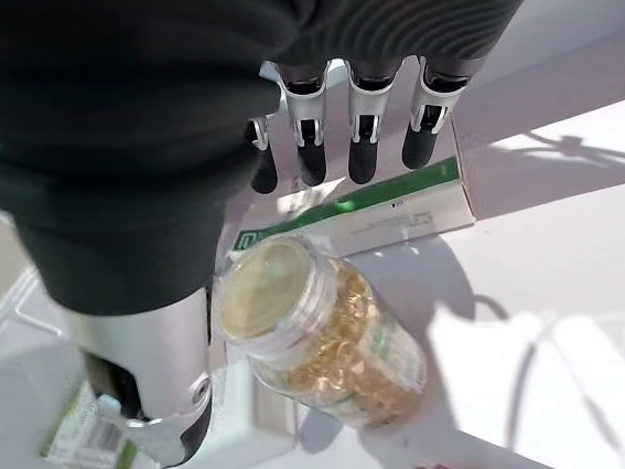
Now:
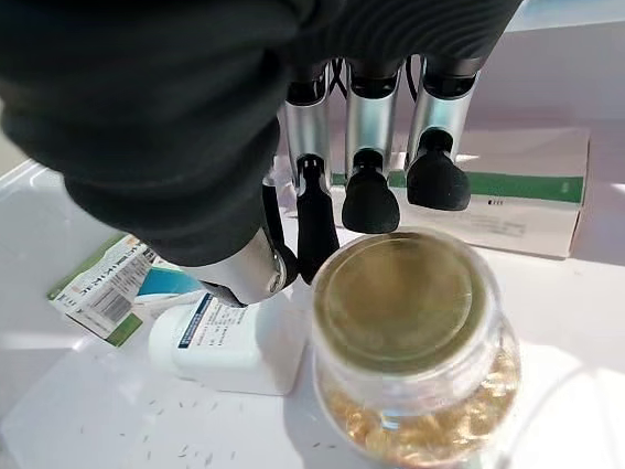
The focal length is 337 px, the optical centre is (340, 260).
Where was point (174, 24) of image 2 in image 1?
on the gripper
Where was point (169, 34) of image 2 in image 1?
on the gripper
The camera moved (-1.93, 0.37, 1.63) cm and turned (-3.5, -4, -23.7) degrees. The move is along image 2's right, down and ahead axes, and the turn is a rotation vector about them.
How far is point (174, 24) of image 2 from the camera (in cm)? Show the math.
In image 1: it moves with the camera, so can't triangulate
Depth by eye: about 3.9 cm
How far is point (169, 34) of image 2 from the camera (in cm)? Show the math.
In image 1: it moves with the camera, so can't triangulate
Depth by eye: about 3.9 cm
